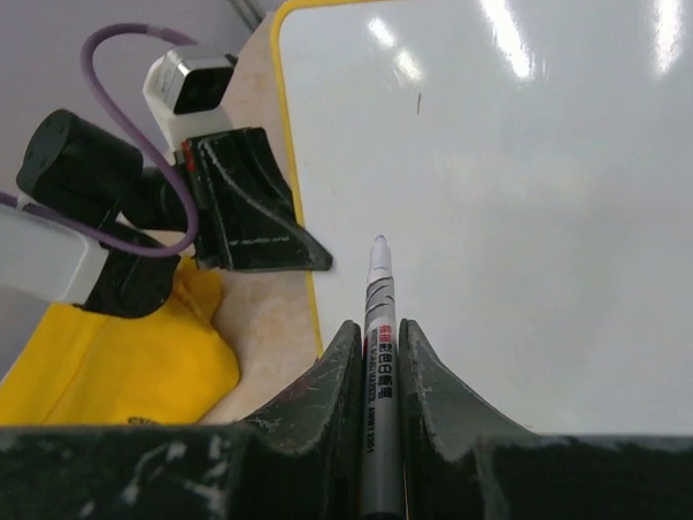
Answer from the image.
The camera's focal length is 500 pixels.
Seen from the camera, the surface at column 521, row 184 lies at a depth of 24.6cm.
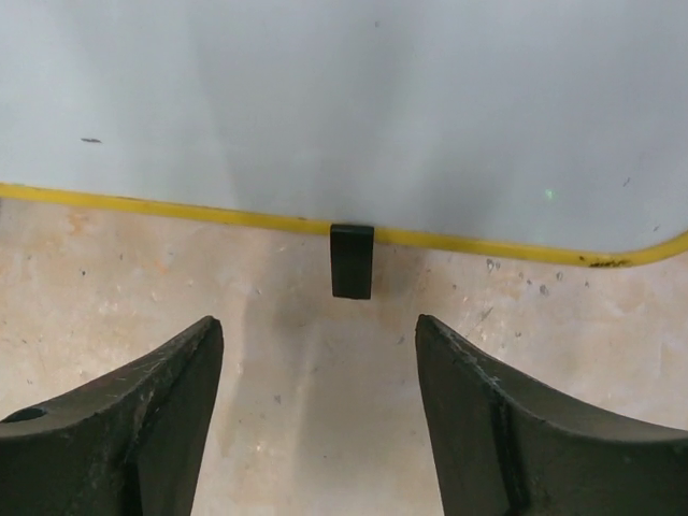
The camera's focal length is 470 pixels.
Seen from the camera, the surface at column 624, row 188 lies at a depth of 11.4cm.
